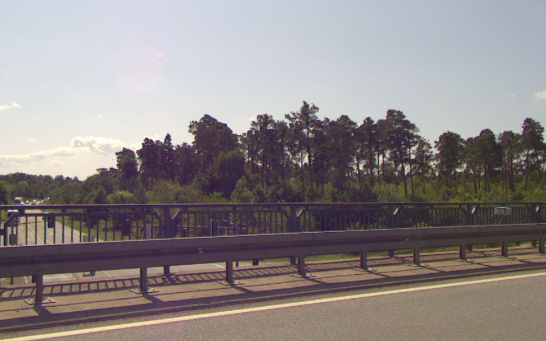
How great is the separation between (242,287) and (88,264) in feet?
6.73

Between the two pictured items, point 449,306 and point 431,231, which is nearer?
point 449,306

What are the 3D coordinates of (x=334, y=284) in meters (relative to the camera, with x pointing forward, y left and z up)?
(7.74, -0.80, -1.49)

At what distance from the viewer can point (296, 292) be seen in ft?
23.8

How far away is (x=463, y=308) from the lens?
7.00 meters

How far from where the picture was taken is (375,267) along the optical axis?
30.4 ft

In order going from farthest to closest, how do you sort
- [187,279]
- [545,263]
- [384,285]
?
1. [545,263]
2. [384,285]
3. [187,279]

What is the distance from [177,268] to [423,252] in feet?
17.6

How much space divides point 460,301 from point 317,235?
1.97 meters

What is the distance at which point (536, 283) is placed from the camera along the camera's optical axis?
898cm

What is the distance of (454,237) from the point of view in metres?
10.4

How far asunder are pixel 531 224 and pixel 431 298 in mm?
5435

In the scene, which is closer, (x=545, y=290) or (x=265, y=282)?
(x=265, y=282)

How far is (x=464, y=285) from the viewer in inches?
332

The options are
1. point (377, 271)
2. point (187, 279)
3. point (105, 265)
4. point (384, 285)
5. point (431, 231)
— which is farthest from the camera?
point (431, 231)

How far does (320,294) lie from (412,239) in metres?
2.80

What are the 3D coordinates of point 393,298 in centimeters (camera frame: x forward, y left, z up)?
(720, -144, -152)

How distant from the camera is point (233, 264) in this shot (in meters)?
8.88

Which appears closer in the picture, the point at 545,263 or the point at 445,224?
the point at 445,224

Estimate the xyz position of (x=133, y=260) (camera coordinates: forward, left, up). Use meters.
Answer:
(6.28, 1.64, -1.01)

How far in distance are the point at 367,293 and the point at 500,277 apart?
299 centimetres

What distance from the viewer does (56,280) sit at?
6992 millimetres

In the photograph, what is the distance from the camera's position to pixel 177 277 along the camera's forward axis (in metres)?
7.58
